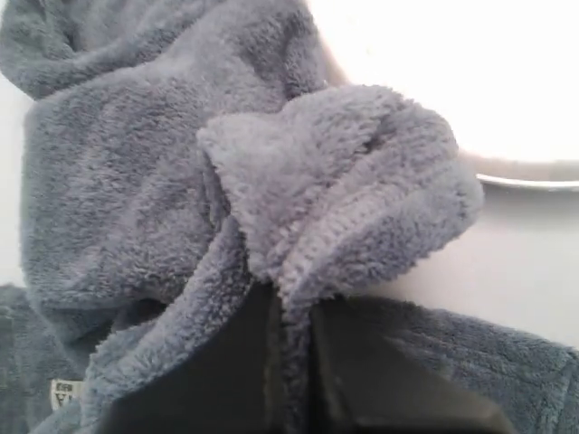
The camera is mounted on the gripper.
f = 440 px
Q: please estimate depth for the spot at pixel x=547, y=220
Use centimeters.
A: About 20.5 cm
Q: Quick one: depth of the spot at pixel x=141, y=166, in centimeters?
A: About 17.1 cm
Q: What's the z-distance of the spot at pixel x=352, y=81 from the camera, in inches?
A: About 9.1 in
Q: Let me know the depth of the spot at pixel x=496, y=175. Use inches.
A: About 8.3 in
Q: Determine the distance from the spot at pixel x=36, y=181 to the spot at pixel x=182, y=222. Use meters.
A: About 0.067 m
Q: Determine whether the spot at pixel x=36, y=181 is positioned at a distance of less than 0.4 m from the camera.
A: Yes
